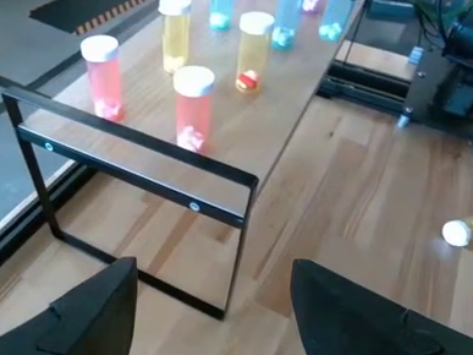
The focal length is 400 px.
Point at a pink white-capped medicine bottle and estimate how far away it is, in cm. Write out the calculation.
Pixel: (196, 77)
Opposite edges: (176, 108), (210, 108)
Apparent span = 210 − 176 = 34 px
Actual span ≈ 2.3 cm
Distance = focal length × actual span ÷ apparent span = 400 × 2.3 ÷ 34 = 27.1 cm
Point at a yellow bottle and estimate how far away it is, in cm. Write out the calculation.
Pixel: (258, 21)
Opposite edges: (252, 92), (257, 12)
Apparent span = √((257 − 252)² + (92 − 12)²) = 80 px
Actual span ≈ 6.5 cm
Distance = focal length × actual span ÷ apparent span = 400 × 6.5 ÷ 80 = 32.5 cm
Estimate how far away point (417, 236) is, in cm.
43.3
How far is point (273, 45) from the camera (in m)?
0.401
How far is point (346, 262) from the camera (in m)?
0.411
